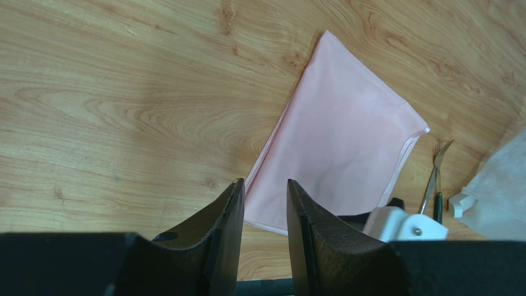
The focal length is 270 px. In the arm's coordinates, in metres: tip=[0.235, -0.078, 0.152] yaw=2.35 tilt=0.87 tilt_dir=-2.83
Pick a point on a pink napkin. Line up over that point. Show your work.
Pink napkin: pixel (349, 128)
Spot straight below the gripper: (199, 152)
Offset right in the image ~ 0.210 m
Offset up in the image ~ 0.022 m
Image right, in the arm's axes = (cos(yaw), sin(yaw)) = (cos(2.35), sin(2.35)) = (-0.703, 0.711)
Image up, in the arm's axes = (-sin(yaw), cos(yaw)) = (-0.711, -0.703)
Move = offset right * image right + offset up * image up = 0.210 * (-0.703, 0.711) + 0.022 * (-0.711, -0.703) = (-0.163, 0.134) m
Goal = tip + move = (0.235, -0.078) + (-0.163, 0.134) = (0.072, 0.056) m
Length of the move = sqrt((-0.163)**2 + 0.134**2) = 0.211 m
Already lined up (within 0.02 m)? 0.211 >= 0.02, so no
